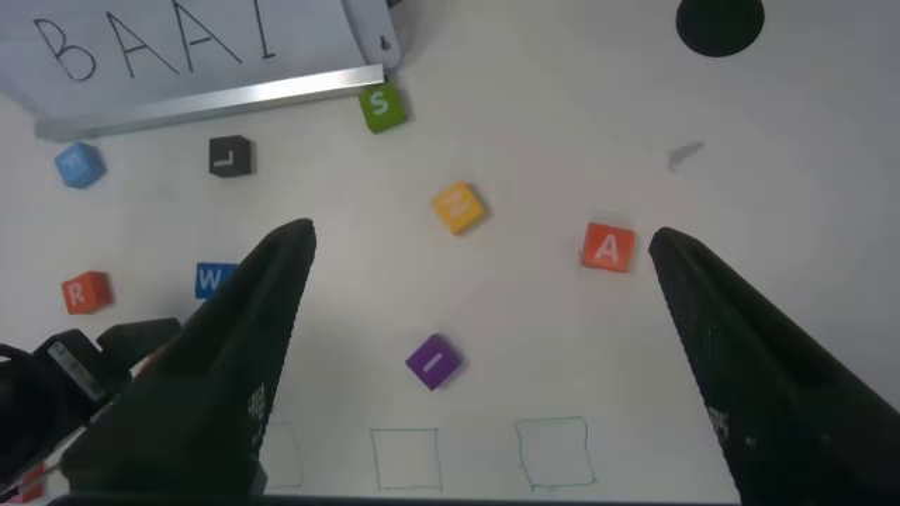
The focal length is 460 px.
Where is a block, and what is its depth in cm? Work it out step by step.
Location: (79, 163)
Edges: (71, 147), (89, 184)
Apparent size = sqrt((89 - 71)^2 + (184 - 147)^2) = 41 px
Actual size ≈ 3.5 cm
Depth = focal length * actual size / apparent size = 460 * 3.5 / 41 = 39.3 cm
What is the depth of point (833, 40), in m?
0.316
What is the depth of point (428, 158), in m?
0.360
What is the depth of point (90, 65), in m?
0.359
